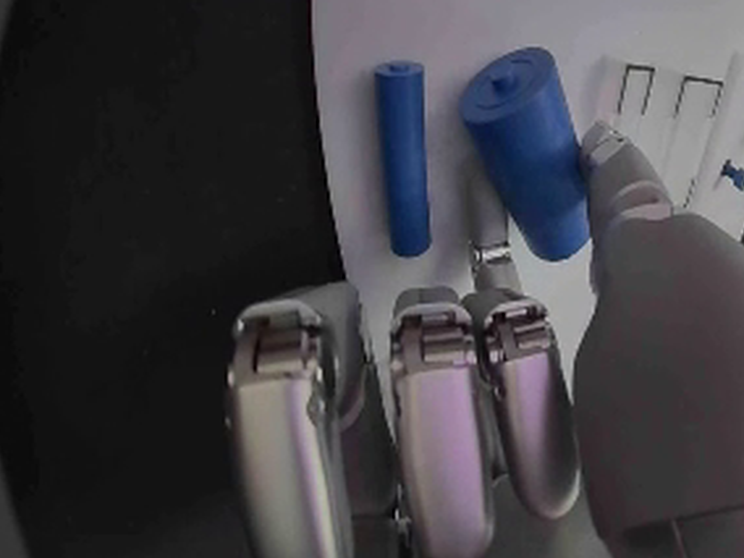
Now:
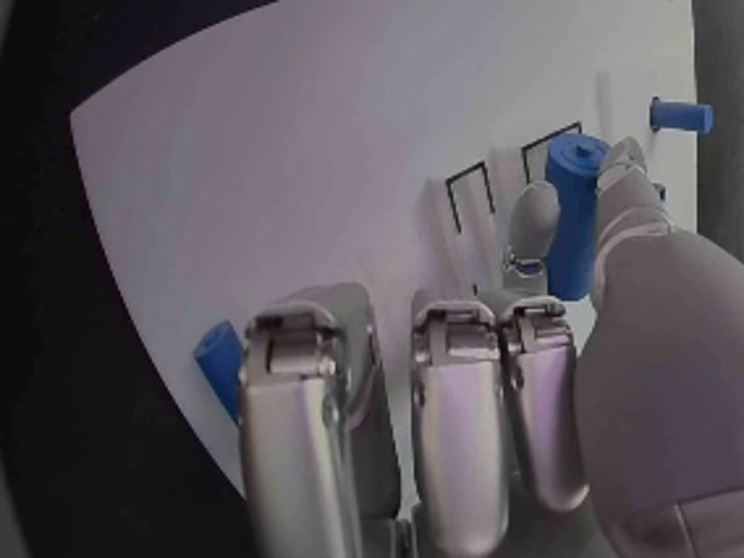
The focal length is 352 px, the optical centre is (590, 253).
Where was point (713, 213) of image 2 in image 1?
out of view
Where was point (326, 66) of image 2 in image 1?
out of view
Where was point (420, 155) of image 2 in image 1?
[610, 25]
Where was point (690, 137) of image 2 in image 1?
out of view
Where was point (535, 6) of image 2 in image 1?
out of view
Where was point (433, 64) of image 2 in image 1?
out of view
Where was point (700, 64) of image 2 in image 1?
out of view
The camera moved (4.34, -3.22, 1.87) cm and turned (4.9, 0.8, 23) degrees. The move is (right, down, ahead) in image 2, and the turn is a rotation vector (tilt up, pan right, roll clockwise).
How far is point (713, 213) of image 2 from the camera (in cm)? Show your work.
Same point in image 1: out of view, so can't triangulate
Depth by eye ≈ 43.0 cm
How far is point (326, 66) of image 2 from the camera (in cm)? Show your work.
Same point in image 1: out of view, so can't triangulate
Depth by eye ≈ 9.1 cm
